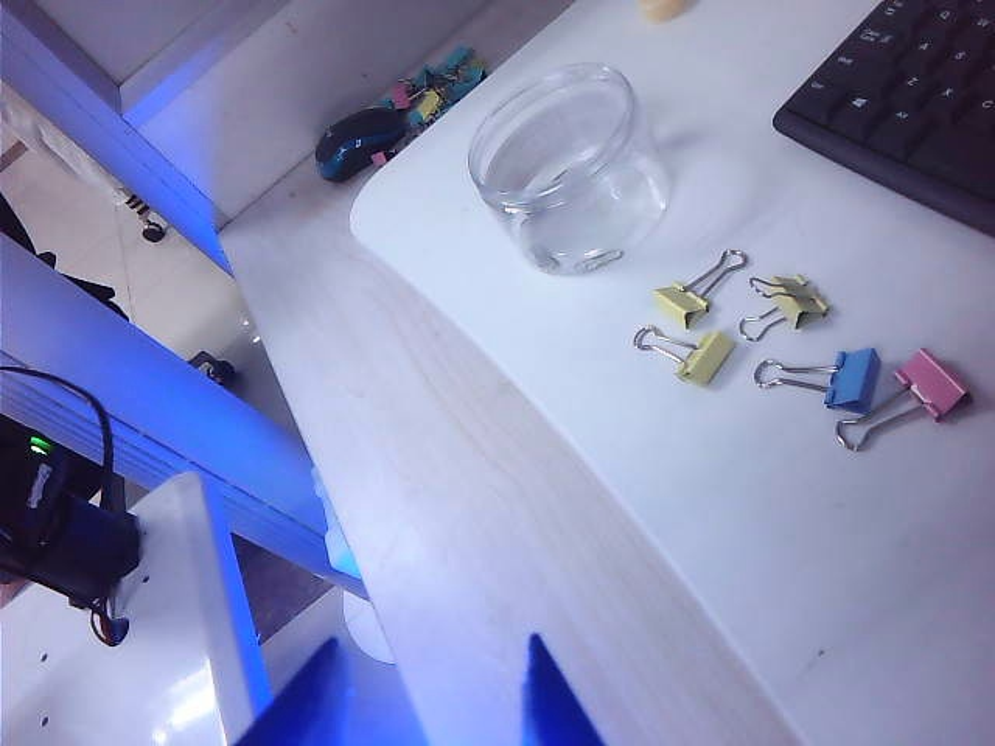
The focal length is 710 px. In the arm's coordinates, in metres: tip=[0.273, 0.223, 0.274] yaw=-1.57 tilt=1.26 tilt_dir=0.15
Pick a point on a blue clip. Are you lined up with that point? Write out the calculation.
Blue clip: pixel (855, 372)
Spot straight below the gripper: below the picture
Offset right in the picture ≈ 0.081 m
Offset up in the picture ≈ 0.156 m
Picture right, in the arm's axes = (cos(yaw), sin(yaw)) = (cos(-1.57), sin(-1.57)) = (0.001, -1.000)
Picture up, in the arm's axes = (-sin(yaw), cos(yaw)) = (1.000, 0.001)
Move = offset right · picture right + offset up · picture up = 0.081 · (0.001, -1.000) + 0.156 · (1.000, 0.001) = (0.156, -0.081) m
New position = tip + move = (0.273, 0.223) + (0.156, -0.081) = (0.429, 0.142) m
Length of the move = √(0.156² + (-0.081)²) = 0.176 m
Lined up (within 0.02 m)? 0.176 ≥ 0.02, so no
